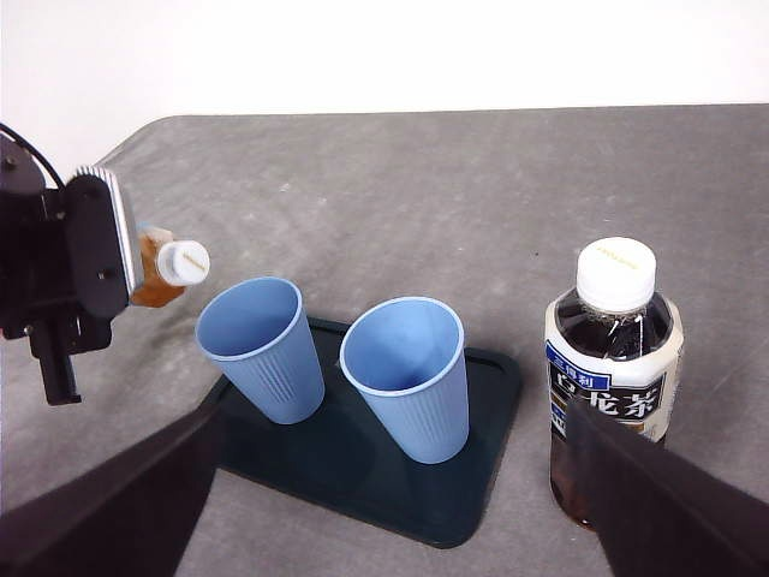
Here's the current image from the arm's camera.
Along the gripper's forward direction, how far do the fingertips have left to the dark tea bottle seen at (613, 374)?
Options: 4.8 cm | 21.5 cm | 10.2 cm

10.2 cm

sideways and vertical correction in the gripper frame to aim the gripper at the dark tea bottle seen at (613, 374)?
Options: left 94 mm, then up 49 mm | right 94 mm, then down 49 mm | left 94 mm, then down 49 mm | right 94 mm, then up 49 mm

right 94 mm, then down 49 mm

